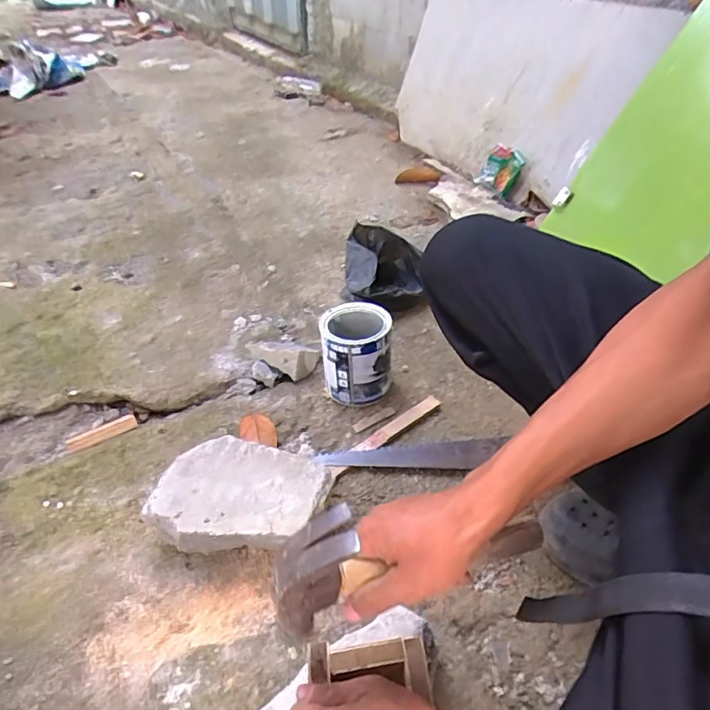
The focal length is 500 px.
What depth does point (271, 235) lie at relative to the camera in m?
1.205

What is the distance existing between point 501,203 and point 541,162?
14.4 cm

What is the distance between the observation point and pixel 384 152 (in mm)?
1666

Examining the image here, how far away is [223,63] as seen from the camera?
94.04 inches

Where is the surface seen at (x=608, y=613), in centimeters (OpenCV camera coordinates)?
(16.8, 17.1, 33.1)

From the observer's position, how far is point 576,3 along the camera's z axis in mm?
1273

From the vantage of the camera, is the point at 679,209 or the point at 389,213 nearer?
the point at 679,209

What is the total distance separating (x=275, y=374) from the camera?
0.854m

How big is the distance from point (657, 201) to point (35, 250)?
1.306 metres

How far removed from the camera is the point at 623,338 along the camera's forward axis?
0.362 metres

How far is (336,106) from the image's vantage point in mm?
2082

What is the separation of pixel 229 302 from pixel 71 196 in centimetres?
70.6

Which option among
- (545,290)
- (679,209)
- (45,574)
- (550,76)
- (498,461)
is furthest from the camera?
(550,76)

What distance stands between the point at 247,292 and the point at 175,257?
221 millimetres

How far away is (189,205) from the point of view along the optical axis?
1.343 metres

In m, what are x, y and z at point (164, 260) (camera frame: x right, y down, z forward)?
(-0.434, -0.216, 1.140)

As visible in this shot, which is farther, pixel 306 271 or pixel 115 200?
pixel 115 200

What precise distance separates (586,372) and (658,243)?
0.729 metres

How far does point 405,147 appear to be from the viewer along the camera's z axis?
1680mm

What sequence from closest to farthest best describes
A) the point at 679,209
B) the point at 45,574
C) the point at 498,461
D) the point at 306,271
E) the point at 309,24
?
1. the point at 498,461
2. the point at 45,574
3. the point at 679,209
4. the point at 306,271
5. the point at 309,24

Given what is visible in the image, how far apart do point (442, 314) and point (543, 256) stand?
114mm

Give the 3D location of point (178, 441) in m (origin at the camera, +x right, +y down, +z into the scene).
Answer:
(-0.263, 0.129, 0.745)

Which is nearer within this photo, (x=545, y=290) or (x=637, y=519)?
(x=637, y=519)
